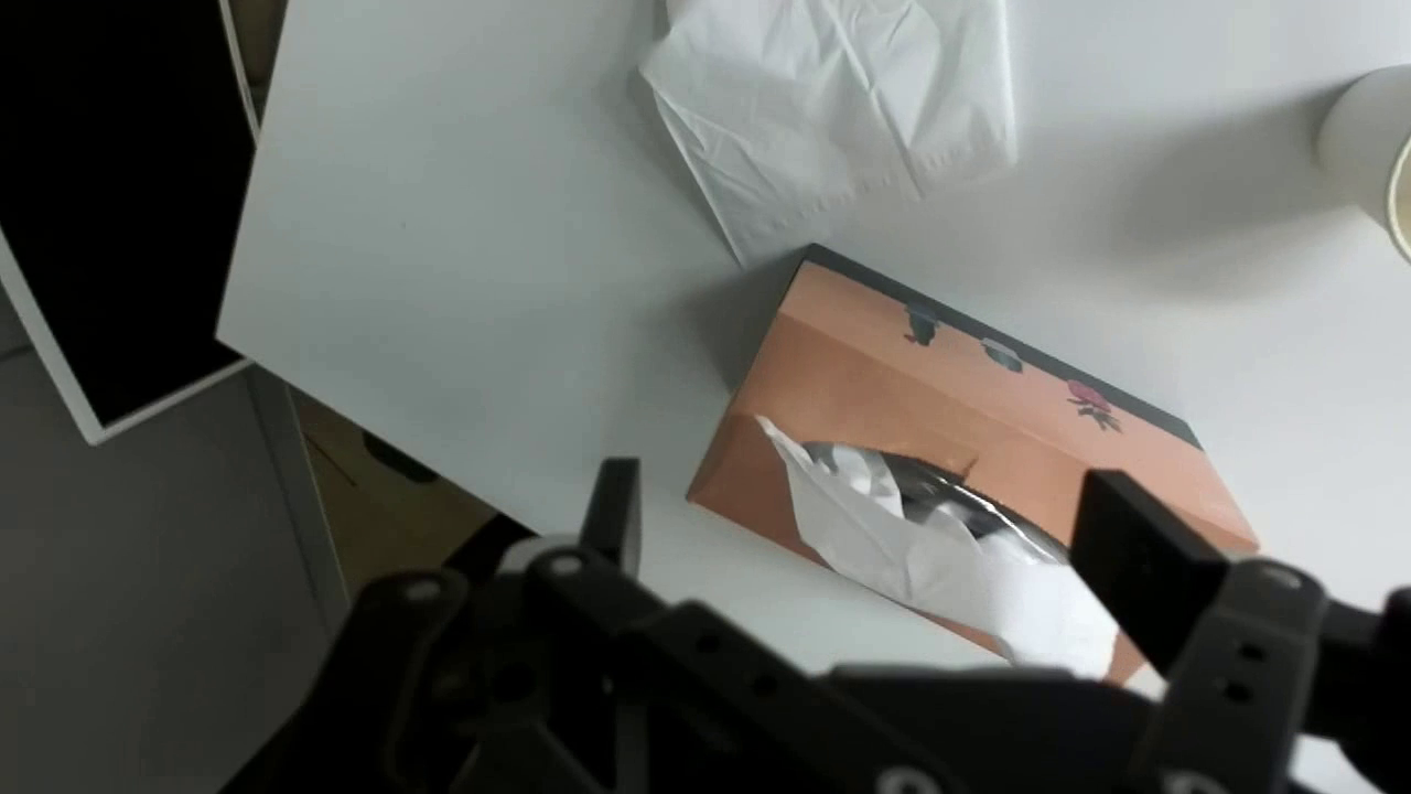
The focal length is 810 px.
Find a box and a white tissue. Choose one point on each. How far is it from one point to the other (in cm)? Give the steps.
Box: pixel (889, 376), depth ≈ 35.7 cm
White tissue: pixel (835, 100), depth ≈ 41.6 cm
Gap across the image ≈ 14.4 cm
Depth gap = 41.6 − 35.7 = 5.9 cm
Straight-line distance = √(gap across the image² + depth gap²) = √(14.4² + 5.9²) = 15.6 cm
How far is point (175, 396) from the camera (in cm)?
110.2
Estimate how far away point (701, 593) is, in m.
0.600
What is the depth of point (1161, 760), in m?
0.073
